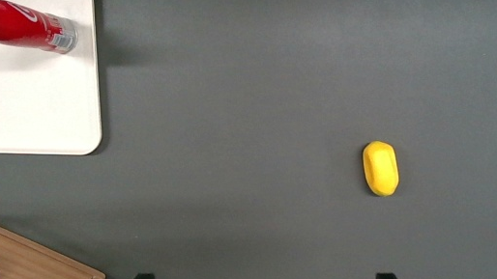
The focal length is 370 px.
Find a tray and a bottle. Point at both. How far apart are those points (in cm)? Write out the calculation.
Tray: pixel (36, 97), depth ≈ 56.7 cm
Bottle: pixel (8, 22), depth ≈ 42.8 cm
Gap in the image plane ≈ 8.9 cm
Depth gap = 56.7 - 42.8 = 13.9 cm
Distance = √(gap in the image plane² + depth gap²) = √(8.9² + 13.9²) = 16.5 cm
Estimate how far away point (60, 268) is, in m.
0.575
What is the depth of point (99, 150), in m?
0.578
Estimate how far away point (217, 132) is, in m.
0.571
